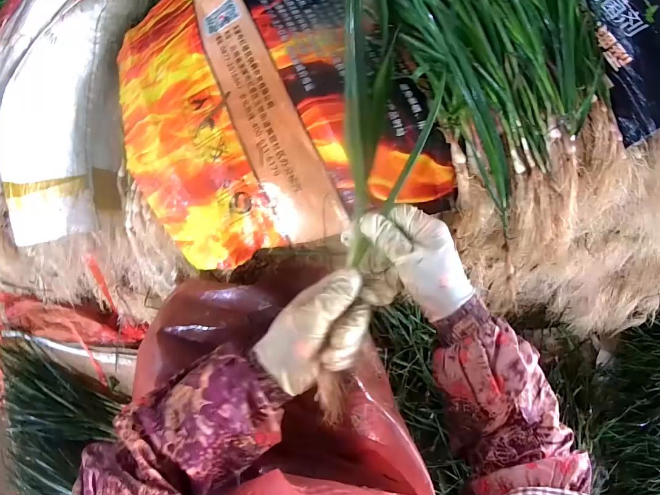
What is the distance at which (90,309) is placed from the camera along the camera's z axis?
2.415 ft

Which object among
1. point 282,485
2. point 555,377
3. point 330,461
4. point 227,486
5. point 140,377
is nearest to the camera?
point 282,485

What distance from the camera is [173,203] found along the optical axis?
0.411 metres

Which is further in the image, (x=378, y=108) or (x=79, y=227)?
(x=79, y=227)

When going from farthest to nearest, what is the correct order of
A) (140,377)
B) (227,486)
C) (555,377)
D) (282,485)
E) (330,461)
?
(555,377) > (140,377) > (330,461) > (227,486) > (282,485)

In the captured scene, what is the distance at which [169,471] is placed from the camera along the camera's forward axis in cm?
26.4

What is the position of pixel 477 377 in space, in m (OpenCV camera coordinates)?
(0.130, 0.113, 0.294)

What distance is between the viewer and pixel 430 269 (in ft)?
1.028

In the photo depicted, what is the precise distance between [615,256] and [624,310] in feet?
0.913

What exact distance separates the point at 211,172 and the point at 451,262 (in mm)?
268

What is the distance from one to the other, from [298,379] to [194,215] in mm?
223

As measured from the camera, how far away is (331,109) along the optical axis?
362 millimetres

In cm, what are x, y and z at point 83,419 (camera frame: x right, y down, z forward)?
(-56.2, 38.3, 64.3)

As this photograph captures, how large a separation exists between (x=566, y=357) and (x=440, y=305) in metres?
0.783

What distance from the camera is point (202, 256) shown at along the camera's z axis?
417 mm

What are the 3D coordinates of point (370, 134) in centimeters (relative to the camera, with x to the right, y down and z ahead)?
(3.9, -11.0, 35.1)

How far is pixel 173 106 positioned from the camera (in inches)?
15.76

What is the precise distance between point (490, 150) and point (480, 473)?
335 mm

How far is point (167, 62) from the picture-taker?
1.344 ft

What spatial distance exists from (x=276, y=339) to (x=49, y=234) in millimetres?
352

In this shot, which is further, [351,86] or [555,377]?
[555,377]

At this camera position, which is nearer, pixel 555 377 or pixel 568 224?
pixel 568 224

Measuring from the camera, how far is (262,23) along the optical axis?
379 millimetres
